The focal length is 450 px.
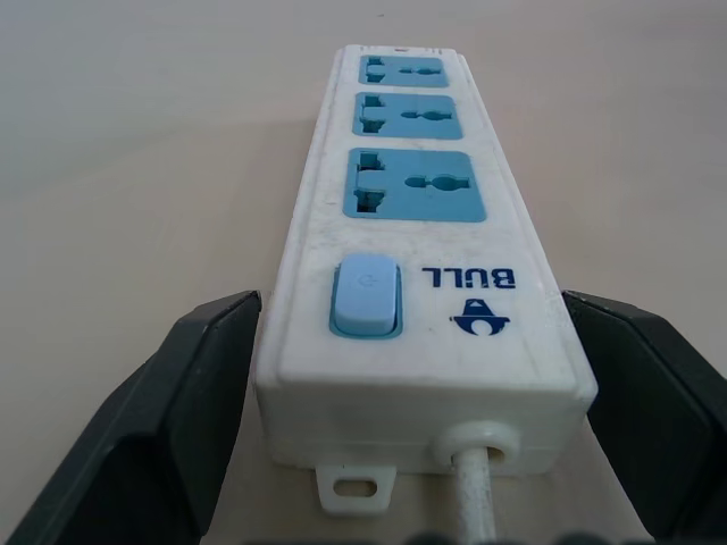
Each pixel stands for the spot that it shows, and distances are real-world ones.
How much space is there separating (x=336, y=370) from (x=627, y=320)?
0.05 m

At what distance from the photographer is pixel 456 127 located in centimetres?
13.0

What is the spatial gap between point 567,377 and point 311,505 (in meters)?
0.06

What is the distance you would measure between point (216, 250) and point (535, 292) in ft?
0.35

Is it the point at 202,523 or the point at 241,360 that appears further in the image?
the point at 241,360

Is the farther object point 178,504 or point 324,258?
point 324,258

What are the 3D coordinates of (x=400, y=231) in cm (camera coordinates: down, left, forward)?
(-0.9, -0.8, 9.6)

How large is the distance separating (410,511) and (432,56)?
0.16 metres

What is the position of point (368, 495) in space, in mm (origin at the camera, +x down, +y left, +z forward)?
(43, -1, 87)

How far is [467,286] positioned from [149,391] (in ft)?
0.18

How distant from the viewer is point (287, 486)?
0.10m

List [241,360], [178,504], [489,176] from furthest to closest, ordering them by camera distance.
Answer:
[489,176]
[241,360]
[178,504]

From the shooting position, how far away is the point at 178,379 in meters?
0.06

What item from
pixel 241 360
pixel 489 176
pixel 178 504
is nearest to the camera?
pixel 178 504

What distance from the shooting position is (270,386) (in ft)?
0.23

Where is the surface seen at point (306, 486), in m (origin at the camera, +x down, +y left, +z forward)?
(0.045, 0.012, 0.095)

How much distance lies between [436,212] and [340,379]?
4.7 cm

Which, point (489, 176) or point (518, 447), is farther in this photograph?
point (489, 176)

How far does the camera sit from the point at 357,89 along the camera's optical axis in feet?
0.48

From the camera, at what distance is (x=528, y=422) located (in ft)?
0.24

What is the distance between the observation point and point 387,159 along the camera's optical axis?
11.6cm

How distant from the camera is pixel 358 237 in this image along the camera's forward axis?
94 mm

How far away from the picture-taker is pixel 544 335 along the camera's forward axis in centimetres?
7.6
